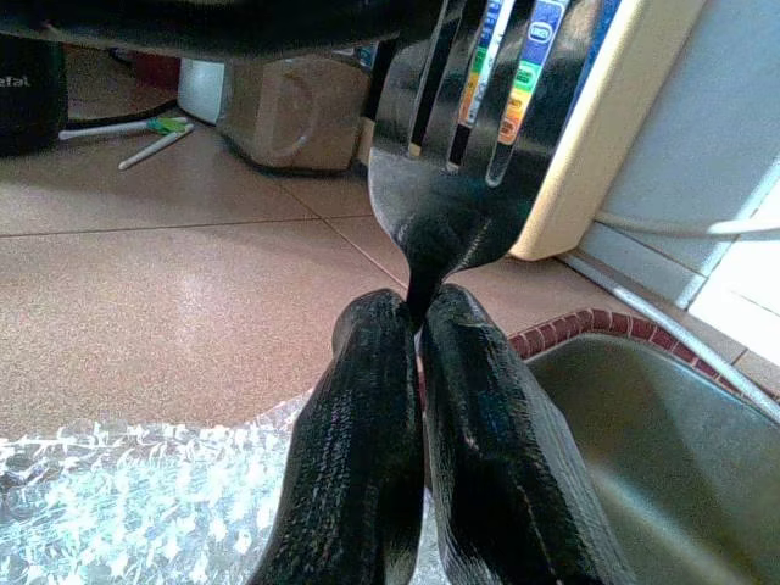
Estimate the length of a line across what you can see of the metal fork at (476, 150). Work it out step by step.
Physical size ≈ 3.6 cm
Endpoints: (378, 117), (544, 174)
Size in pixels = √((544 - 378)² + (174 - 117)²) = 176 px
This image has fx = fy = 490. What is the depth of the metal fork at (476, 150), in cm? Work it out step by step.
Distance = focal length × physical size / size in pixels = 490 × 3.6 / 176 = 10.0 cm
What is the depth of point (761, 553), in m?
0.353
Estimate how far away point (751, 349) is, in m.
0.418
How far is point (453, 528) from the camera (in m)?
0.063
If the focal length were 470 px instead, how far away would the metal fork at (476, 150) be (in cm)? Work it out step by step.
Distance = focal length × physical size / size in pixels = 470 × 3.6 / 176 = 9.6 cm
